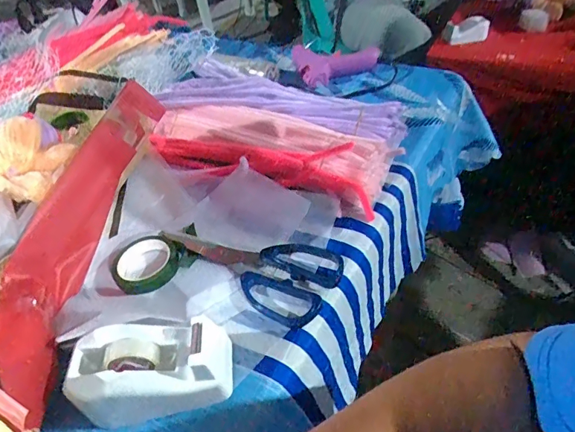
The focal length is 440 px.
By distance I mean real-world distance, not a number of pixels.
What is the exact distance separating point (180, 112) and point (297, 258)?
0.252 metres

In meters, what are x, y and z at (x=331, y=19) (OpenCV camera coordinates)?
(0.149, -0.664, 1.501)

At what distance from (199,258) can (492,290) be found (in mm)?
1033

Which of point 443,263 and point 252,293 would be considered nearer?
point 252,293

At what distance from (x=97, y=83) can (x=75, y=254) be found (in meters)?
0.347

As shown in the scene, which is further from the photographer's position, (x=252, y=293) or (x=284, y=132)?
(x=284, y=132)

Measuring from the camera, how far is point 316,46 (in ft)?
5.455

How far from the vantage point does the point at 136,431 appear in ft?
0.962

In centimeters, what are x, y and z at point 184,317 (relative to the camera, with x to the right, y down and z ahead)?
(-8.2, 8.1, 35.3)

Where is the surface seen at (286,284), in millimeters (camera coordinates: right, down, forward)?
(-1, 56, 364)

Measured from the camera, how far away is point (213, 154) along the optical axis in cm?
47.7

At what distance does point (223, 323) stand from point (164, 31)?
23.81 inches

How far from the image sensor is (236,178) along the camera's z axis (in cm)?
43.5

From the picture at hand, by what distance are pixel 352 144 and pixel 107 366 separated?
275 mm

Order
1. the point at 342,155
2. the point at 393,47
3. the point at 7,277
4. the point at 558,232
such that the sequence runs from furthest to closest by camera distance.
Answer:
the point at 393,47 > the point at 558,232 > the point at 342,155 > the point at 7,277

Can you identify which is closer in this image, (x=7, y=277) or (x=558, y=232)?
(x=7, y=277)

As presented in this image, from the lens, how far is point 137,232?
437 mm

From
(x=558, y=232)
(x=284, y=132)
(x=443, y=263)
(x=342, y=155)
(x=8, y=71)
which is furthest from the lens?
(x=443, y=263)

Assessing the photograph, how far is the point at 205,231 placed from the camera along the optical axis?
1.385 ft

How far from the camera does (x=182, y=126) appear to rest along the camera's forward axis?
1.695 ft

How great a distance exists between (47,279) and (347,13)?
1.620 m

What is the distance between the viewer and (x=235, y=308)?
35.6 cm

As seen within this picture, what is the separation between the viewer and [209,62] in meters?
0.598
